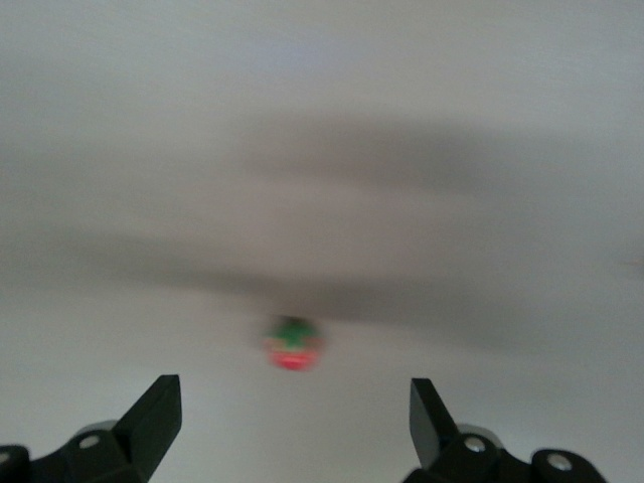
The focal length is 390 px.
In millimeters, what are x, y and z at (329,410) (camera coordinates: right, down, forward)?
(4, 129, 300)

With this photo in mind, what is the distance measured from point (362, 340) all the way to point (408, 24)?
0.644 ft

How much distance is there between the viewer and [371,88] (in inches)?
8.15

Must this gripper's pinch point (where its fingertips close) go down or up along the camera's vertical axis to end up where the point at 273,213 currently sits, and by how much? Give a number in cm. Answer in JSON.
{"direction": "up", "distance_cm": 7.7}

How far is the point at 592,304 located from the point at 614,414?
114 mm

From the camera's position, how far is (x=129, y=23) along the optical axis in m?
0.192

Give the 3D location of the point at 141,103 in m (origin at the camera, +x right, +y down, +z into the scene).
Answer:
(-0.098, -0.075, 0.207)

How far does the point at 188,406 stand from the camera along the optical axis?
295 mm

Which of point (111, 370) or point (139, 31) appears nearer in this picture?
point (139, 31)

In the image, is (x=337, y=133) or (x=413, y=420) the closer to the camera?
(x=413, y=420)

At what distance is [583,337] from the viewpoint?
10.95 inches

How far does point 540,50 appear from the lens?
201 mm

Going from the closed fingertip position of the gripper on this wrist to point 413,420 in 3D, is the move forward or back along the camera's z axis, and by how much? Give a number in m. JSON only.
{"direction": "back", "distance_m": 0.021}

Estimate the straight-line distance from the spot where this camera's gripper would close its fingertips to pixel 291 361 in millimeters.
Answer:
88

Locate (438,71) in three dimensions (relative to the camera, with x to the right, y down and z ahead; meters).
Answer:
(0.060, -0.090, 0.204)

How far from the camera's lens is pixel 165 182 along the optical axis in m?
0.225

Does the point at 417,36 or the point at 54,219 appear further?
the point at 54,219

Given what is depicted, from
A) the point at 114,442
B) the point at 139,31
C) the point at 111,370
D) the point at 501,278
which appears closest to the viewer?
the point at 114,442

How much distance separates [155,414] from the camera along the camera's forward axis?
0.127 metres

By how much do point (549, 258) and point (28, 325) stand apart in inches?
13.82

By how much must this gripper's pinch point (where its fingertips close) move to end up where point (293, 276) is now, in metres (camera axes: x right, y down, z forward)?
(-0.009, -0.038, 0.088)

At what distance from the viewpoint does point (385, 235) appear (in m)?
0.242

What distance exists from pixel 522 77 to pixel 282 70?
12.8 centimetres

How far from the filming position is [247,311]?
0.262 meters

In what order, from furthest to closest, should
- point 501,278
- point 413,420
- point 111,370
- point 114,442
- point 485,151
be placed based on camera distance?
1. point 111,370
2. point 501,278
3. point 485,151
4. point 413,420
5. point 114,442

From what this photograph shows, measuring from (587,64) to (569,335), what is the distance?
0.180 m

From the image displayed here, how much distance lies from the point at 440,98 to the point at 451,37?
2.9 centimetres
